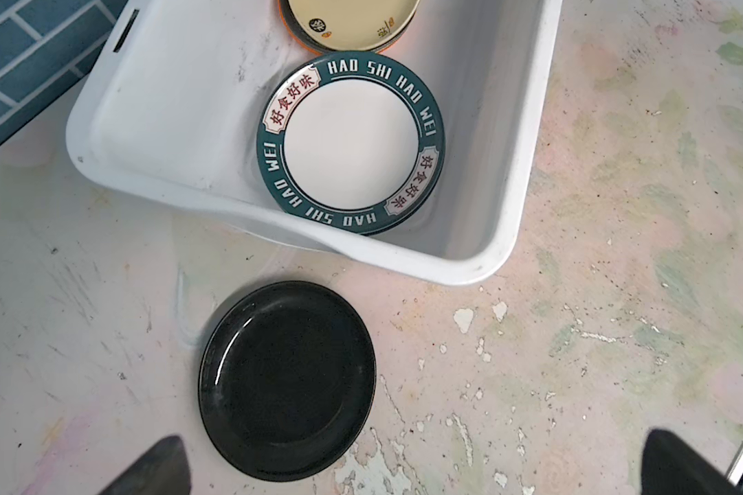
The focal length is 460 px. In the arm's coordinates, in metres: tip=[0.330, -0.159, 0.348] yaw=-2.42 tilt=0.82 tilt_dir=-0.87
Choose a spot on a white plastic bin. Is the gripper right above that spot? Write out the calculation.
White plastic bin: at (162, 121)
Spot straight below the gripper: (398, 389)
Gap right in the image ≈ -0.192 m
Gap up in the image ≈ 0.194 m
Image right, in the arm's axes = (cos(yaw), sin(yaw)) = (cos(-2.42), sin(-2.42)) = (-0.751, -0.661)
Image up, in the arm's axes = (-sin(yaw), cos(yaw)) = (0.661, -0.751)
Move = gap right × image right + gap up × image up = -0.192 × (-0.751, -0.661) + 0.194 × (0.661, -0.751) = (0.272, -0.019) m
Goal = tip + move = (0.330, -0.159) + (0.272, -0.019) = (0.602, -0.178) m
Distance to move = √(0.272² + (-0.019)²) = 0.273 m
Lined up (within 0.02 m)? 0.273 ≥ 0.02, so no
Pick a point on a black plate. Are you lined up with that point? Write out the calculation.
Black plate: at (286, 381)
Spot straight below the gripper: (398, 389)
Gap right in the image ≈ -0.097 m
Gap up in the image ≈ 0.008 m
Image right, in the arm's axes = (cos(yaw), sin(yaw)) = (cos(-2.42), sin(-2.42)) = (-0.751, -0.661)
Image up, in the arm's axes = (-sin(yaw), cos(yaw)) = (0.661, -0.751)
Move = gap right × image right + gap up × image up = -0.097 × (-0.751, -0.661) + 0.008 × (0.661, -0.751) = (0.078, 0.058) m
Goal = tip + move = (0.330, -0.159) + (0.078, 0.058) = (0.408, -0.101) m
Distance to move = √(0.078² + 0.058²) = 0.097 m
Lined up (within 0.02 m)? 0.097 ≥ 0.02, so no
